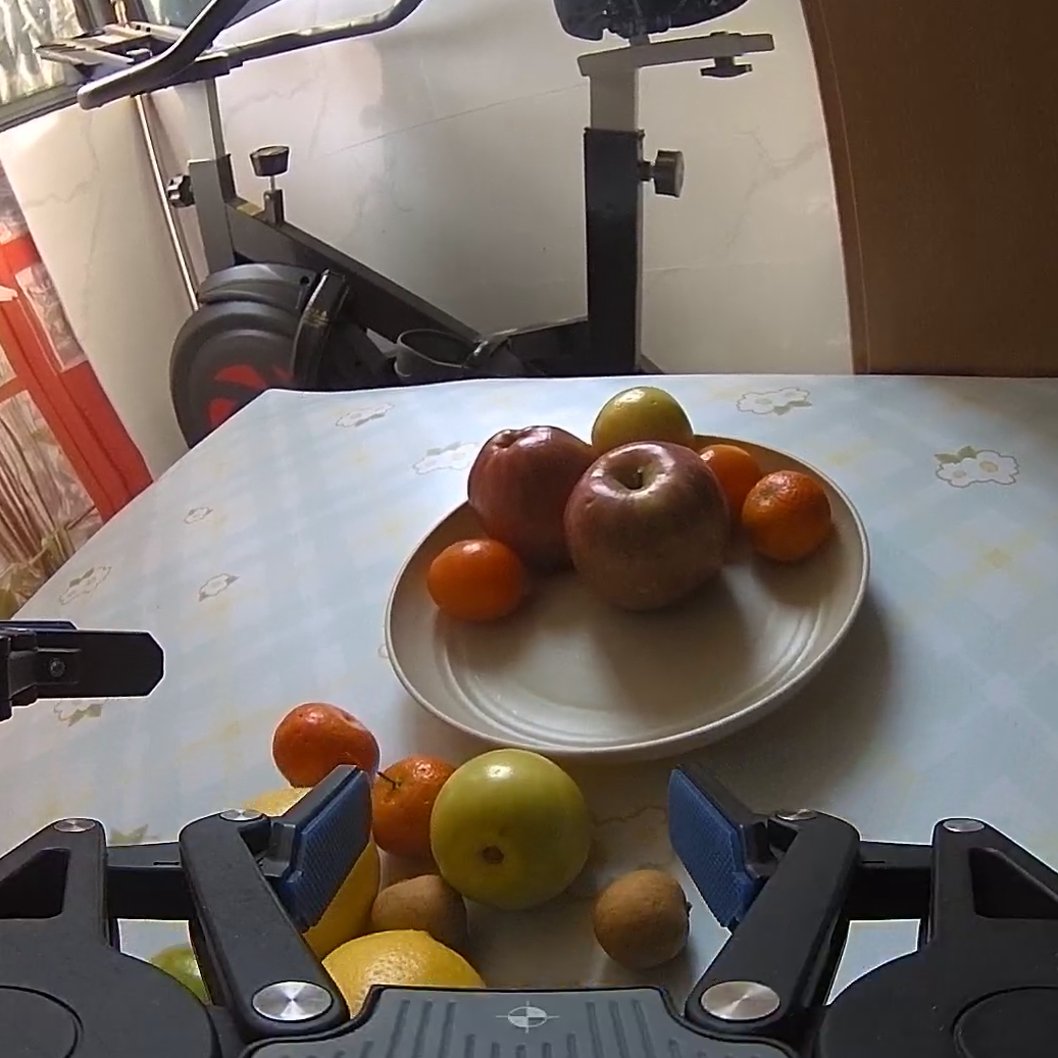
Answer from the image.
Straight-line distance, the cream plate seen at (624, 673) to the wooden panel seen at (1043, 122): 40 cm.
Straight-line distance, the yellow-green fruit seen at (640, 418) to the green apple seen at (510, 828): 20 cm.
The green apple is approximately 5 cm in width.
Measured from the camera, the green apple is 20 cm away.
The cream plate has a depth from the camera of 28 cm.
